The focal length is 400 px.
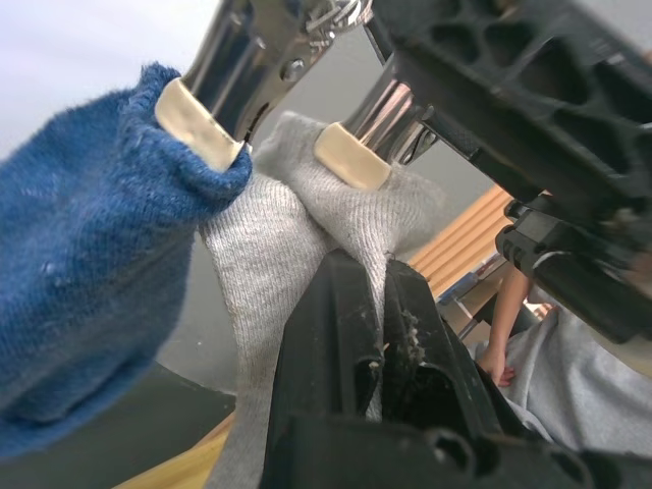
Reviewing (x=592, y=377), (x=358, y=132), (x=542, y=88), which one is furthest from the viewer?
(x=592, y=377)

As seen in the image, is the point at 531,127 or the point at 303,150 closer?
the point at 531,127

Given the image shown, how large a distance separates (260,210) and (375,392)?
5.1cm

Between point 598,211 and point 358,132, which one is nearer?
point 598,211

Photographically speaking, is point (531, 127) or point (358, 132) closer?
point (531, 127)

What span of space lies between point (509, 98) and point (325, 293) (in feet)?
0.146

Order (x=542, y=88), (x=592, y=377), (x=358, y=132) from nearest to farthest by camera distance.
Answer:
(x=542, y=88) < (x=358, y=132) < (x=592, y=377)

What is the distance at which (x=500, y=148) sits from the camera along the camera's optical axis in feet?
0.222

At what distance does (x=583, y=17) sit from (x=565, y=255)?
2.30 inches

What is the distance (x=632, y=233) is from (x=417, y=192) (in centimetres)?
4.6

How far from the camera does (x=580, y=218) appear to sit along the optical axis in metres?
0.071

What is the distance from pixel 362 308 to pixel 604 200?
4.4 cm

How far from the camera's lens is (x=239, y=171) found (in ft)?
0.267

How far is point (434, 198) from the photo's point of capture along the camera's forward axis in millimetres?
106

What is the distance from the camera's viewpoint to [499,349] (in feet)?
3.021

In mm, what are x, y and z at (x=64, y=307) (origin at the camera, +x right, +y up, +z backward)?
(-52, -13, -78)

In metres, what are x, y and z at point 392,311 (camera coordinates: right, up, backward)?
(0.012, -0.012, -0.074)

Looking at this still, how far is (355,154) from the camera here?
0.325ft

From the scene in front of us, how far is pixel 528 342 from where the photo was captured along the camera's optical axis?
87.7 cm

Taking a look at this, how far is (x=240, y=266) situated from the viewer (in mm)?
95

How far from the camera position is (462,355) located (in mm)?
71

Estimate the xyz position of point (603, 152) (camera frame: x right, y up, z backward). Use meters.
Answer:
(0.043, 0.014, -0.061)
